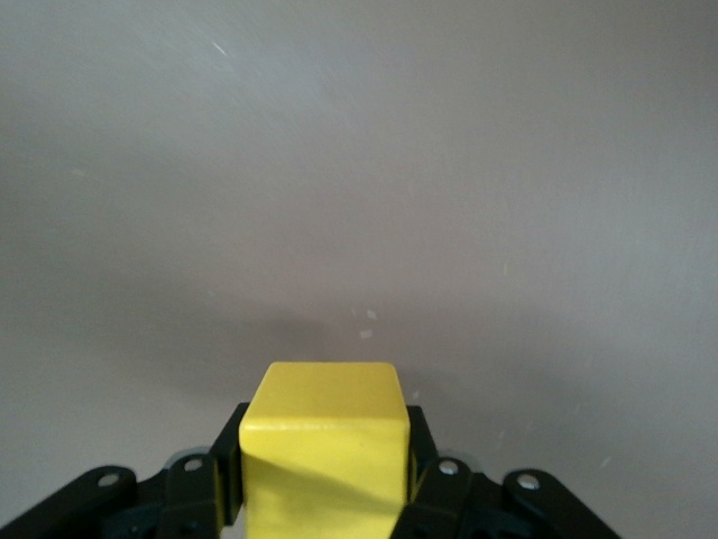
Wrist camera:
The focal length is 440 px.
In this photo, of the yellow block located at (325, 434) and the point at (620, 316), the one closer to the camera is the yellow block located at (325, 434).
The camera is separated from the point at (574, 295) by 21.7 cm.
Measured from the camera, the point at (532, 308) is 21.9 cm away.
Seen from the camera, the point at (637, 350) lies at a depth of 22.1 cm.
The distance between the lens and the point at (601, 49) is 19.9 cm.
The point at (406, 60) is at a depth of 20.3 cm.
